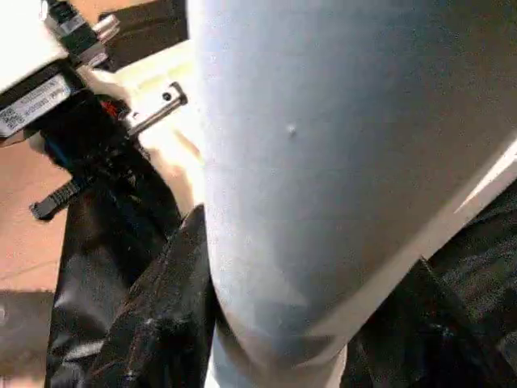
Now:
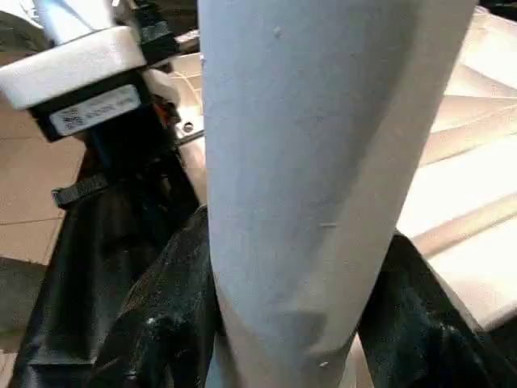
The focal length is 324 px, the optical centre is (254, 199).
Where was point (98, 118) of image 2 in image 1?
[35, 113]
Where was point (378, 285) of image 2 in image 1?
on the gripper
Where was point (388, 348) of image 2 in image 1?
on the gripper
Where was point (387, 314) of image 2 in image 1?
on the gripper
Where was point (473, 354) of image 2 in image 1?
on the gripper
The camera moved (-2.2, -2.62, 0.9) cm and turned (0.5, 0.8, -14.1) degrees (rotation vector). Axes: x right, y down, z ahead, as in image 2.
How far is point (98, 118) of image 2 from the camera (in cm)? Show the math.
Same point in image 1: (35, 113)
Lens distortion: small
Corrected for the turn = (35, 113) rotated by (-0.5, -0.8, 14.1) degrees = (57, 64)
Parallax in y = 64 - 118 = -54 px
Pixels from centre = 64 - 199 = -135 px
Depth = (focal length * move down - pixels from centre * move ahead) / parallax = (324 * (-2.62) - (-135) * 0.9) / (-54) = (-848.88 - (-121.5)) / (-54) = -727.38 / (-54) = 13.5 cm
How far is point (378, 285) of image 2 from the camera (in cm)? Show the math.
Same point in image 1: it moves with the camera, so can't triangulate
Depth by eye ~ 7.2 cm
